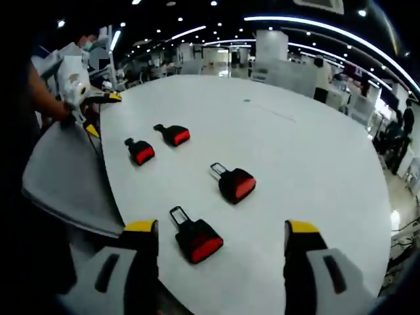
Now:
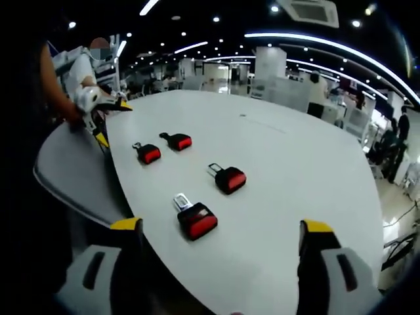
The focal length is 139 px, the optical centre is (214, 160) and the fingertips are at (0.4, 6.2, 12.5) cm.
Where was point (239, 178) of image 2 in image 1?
[248, 184]
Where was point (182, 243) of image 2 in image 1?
[184, 265]
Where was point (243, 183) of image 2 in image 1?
[253, 189]
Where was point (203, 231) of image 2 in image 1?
[207, 254]
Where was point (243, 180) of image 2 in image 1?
[253, 185]
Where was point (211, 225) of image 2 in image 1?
[216, 247]
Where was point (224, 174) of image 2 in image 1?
[229, 178]
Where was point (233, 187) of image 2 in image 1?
[241, 195]
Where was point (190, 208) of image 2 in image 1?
[190, 227]
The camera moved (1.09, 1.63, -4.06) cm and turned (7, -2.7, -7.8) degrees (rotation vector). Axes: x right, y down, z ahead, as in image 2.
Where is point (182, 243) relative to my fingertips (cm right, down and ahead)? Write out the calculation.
Same point in image 1: (184, 265)
Lens distortion: too large to triangulate
Estimated depth ~ 17.8 cm
Right of the camera ~ -4.7 cm
Down from the camera ~ 12.3 cm
Offset = (right, down, depth) - fingertips = (-4.7, 12.3, 17.8) - (0.4, 6.2, 12.5) = (-5.1, 6.1, 5.3) cm
Would the fingertips close on that exact spot? no
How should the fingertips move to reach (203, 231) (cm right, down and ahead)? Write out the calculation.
Same point in image 1: (207, 254)
Lens distortion: too large to triangulate
Estimated depth ~ 18.5 cm
Right of the camera ~ -1.5 cm
Down from the camera ~ 10.4 cm
Offset = (right, down, depth) - fingertips = (-1.5, 10.4, 18.5) - (0.4, 6.2, 12.5) = (-1.9, 4.2, 6.0) cm
Would the fingertips close on that exact spot? no
